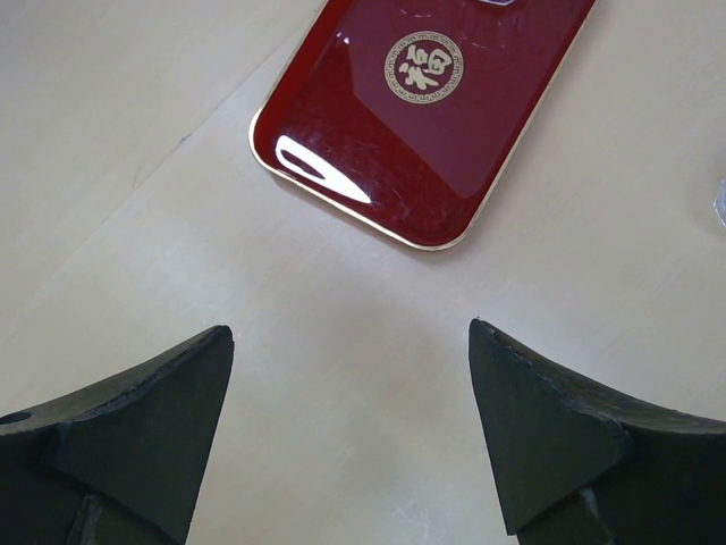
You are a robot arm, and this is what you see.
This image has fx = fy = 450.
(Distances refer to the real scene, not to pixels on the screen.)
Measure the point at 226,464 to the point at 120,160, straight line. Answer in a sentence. The point at 120,160 lies at a distance from the point at 226,464 of about 24 centimeters.
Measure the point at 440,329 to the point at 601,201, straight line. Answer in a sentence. The point at 601,201 lies at a distance from the point at 440,329 of about 13 centimeters.
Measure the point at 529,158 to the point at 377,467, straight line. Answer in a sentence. The point at 377,467 lies at a distance from the point at 529,158 of about 23 centimeters.
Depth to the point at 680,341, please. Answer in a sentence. The camera is separated from the point at 680,341 by 27 centimeters.
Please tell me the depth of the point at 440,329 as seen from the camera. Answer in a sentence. The point at 440,329 has a depth from the camera of 29 centimeters.
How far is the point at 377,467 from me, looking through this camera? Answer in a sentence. As far as I can tell, the point at 377,467 is 29 centimeters from the camera.
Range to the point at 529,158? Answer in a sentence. In camera coordinates, the point at 529,158 has a depth of 30 centimeters.
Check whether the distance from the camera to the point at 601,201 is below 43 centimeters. yes
